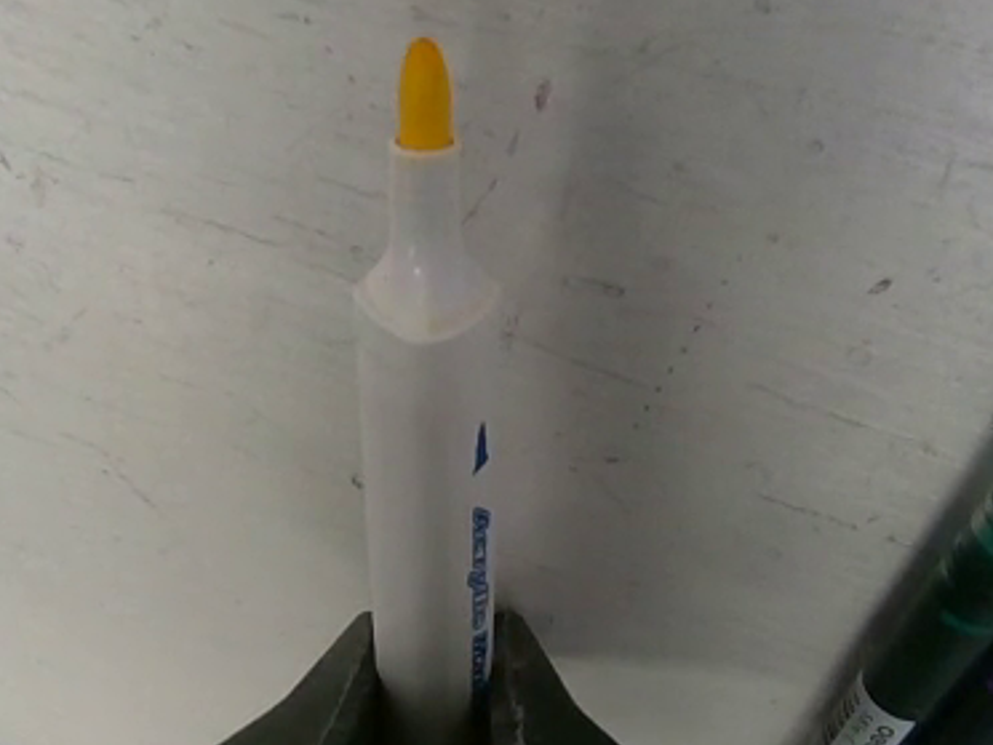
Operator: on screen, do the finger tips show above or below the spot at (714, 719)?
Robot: above
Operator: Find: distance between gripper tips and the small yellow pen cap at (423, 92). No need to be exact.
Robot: 8 cm
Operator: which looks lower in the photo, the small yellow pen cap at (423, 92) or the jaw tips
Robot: the jaw tips
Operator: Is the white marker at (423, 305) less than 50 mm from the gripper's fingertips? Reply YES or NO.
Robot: NO
